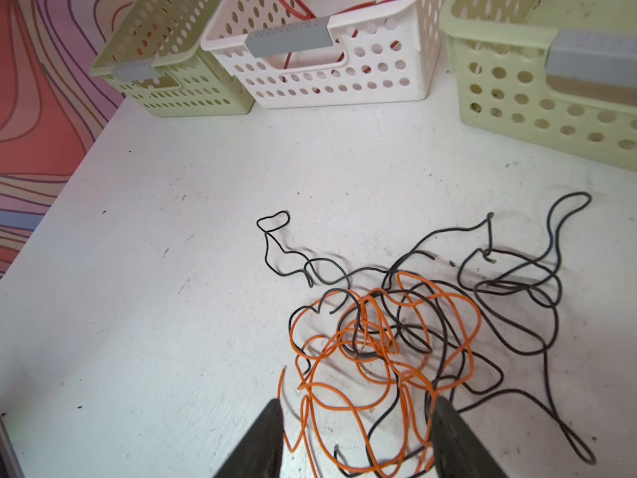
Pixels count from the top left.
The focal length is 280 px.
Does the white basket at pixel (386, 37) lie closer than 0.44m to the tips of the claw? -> Yes.
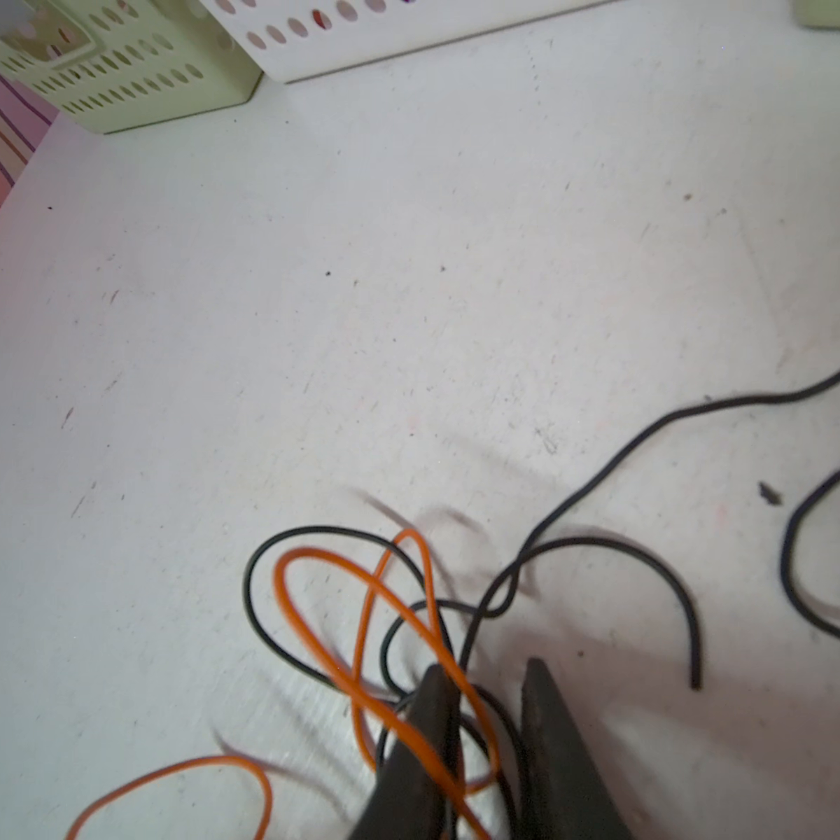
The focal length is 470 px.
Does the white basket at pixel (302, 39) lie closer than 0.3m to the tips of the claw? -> Yes.
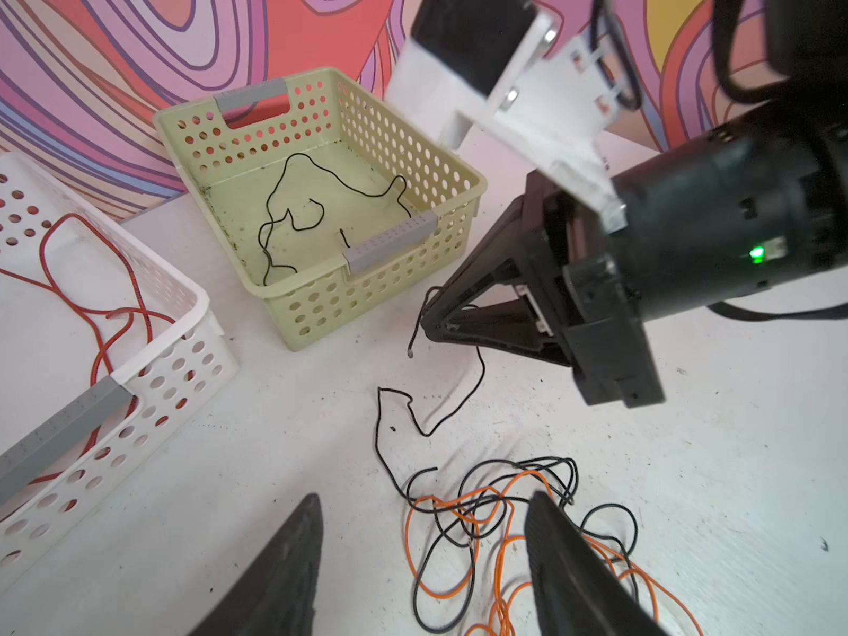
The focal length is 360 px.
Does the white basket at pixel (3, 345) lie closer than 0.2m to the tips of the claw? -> No.
